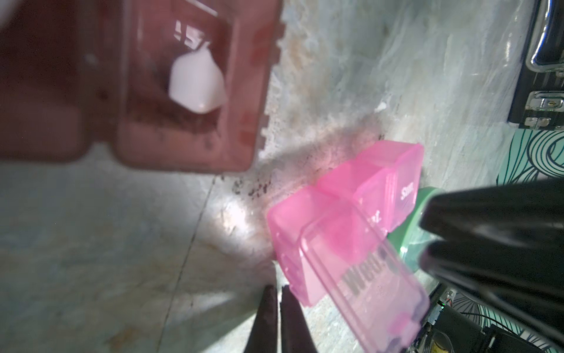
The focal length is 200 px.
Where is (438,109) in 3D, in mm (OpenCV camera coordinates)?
(124, -50, 153)

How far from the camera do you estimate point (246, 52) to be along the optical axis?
61mm

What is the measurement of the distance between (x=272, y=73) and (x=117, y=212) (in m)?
0.061

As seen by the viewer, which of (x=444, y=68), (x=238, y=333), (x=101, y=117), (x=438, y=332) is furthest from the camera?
(x=438, y=332)

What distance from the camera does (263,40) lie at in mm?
63

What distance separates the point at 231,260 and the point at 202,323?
2.8 cm

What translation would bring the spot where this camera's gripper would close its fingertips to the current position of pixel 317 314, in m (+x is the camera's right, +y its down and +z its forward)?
(0.027, 0.036, 0.040)

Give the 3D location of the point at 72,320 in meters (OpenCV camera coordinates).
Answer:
(-0.058, 0.037, 0.055)

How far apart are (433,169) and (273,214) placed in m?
0.183

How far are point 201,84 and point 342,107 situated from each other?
0.208ft

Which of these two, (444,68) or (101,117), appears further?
(444,68)

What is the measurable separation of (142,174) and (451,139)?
24.8cm

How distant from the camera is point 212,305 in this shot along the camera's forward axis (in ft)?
0.268

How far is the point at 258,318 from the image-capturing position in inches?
2.80

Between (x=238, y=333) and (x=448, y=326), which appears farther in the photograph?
(x=448, y=326)

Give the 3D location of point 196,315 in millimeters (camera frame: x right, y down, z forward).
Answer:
(-33, 51, 79)

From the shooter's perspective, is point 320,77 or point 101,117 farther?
point 320,77

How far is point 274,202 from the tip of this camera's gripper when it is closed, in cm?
4.2

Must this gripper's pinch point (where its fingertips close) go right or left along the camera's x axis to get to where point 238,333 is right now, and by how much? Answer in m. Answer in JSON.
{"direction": "left", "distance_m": 0.019}

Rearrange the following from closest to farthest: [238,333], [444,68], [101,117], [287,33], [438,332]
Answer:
[101,117], [287,33], [238,333], [444,68], [438,332]

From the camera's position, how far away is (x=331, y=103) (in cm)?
8.7

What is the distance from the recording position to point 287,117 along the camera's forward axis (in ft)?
0.251

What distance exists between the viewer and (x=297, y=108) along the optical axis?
78mm

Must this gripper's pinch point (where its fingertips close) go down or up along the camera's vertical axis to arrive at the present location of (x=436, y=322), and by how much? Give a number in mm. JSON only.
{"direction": "down", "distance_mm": 178}

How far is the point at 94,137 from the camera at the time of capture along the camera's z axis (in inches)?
1.85

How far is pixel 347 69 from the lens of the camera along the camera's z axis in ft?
0.286

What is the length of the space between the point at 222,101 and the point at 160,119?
18mm
